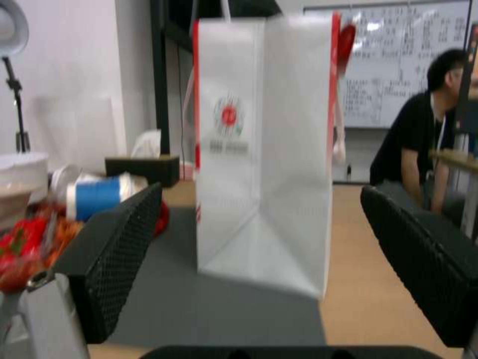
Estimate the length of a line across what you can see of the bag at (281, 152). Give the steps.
Physical size ≈ 18.5 cm
Edges: (195, 149), (331, 155)
Size in the image = √((331 - 195)² + (155 - 149)²) = 136 px
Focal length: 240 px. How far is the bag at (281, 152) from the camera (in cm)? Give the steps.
Depth = focal length × physical size / size in the image = 240 × 18.5 / 136 = 32.6 cm
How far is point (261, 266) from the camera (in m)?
0.346
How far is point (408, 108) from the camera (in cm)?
150.2
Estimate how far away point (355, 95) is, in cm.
238.9
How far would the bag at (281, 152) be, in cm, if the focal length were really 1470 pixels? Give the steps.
Depth = focal length × physical size / size in the image = 1470 × 18.5 / 136 = 200.0 cm
